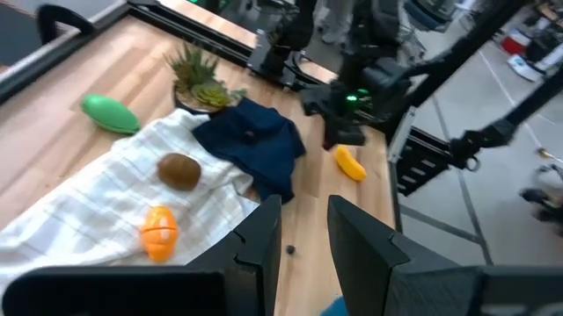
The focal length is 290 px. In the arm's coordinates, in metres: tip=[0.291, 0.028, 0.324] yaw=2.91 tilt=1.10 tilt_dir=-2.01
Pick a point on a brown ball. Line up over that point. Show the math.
Brown ball: pixel (179, 167)
Where the gripper would land: below the picture
Error right in the picture ~ -0.066 m
Error up in the picture ~ 0.217 m
Picture right, in the arm's axes = (cos(yaw), sin(yaw)) = (cos(2.91), sin(2.91)) = (-0.973, 0.230)
Picture up, in the arm's axes = (-sin(yaw), cos(yaw)) = (-0.230, -0.973)
Move = error right * picture right + error up * picture up = -0.066 * (-0.973, 0.230) + 0.217 * (-0.230, -0.973) = (0.014, -0.226) m
Target = tip + move = (0.291, 0.028) + (0.014, -0.226) = (0.305, -0.198) m
Distance to move = sqrt(0.014**2 + (-0.226)**2) = 0.226 m
Already lined up (within 0.02 m)? 0.226 >= 0.02, so no
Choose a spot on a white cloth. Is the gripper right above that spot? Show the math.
White cloth: pixel (76, 229)
Where the gripper would land: below the picture
Error right in the picture ~ -0.162 m
Error up in the picture ~ 0.107 m
Picture right, in the arm's axes = (cos(yaw), sin(yaw)) = (cos(2.91), sin(2.91)) = (-0.973, 0.230)
Picture up, in the arm's axes = (-sin(yaw), cos(yaw)) = (-0.230, -0.973)
Move = error right * picture right + error up * picture up = -0.162 * (-0.973, 0.230) + 0.107 * (-0.230, -0.973) = (0.133, -0.141) m
Target = tip + move = (0.291, 0.028) + (0.133, -0.141) = (0.424, -0.113) m
Distance to move = sqrt(0.133**2 + (-0.141)**2) = 0.194 m
Lined up (within 0.02 m)? 0.194 >= 0.02, so no
